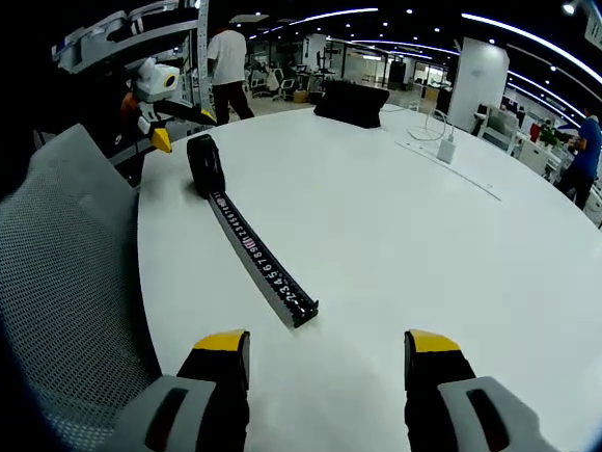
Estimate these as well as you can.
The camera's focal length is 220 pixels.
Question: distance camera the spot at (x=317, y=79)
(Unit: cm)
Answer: 402.8 cm or so.

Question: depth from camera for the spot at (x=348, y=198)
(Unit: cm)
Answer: 31.2 cm or so.

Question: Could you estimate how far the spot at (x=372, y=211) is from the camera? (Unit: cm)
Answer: I'd say 29.1 cm.

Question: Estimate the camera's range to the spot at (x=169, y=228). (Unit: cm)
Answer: Maybe 27.2 cm.

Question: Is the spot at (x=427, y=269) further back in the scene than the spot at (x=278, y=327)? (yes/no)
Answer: Yes.

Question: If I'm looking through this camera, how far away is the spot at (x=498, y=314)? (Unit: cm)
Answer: That's 15.6 cm.

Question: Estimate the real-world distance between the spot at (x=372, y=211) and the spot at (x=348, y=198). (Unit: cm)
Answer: Around 4.1 cm, point to point.

